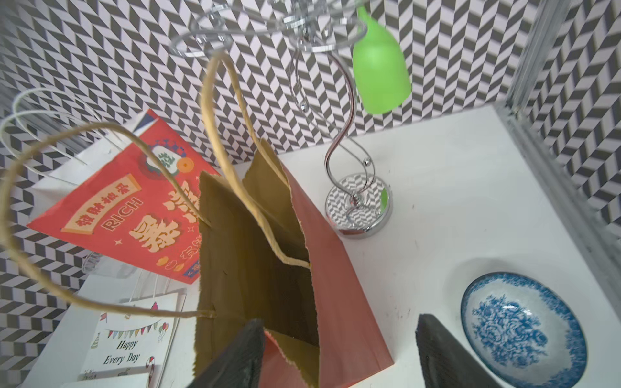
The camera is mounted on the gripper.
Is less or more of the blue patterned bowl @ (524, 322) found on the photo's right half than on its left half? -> More.
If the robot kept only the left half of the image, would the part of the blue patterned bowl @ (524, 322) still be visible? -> No.
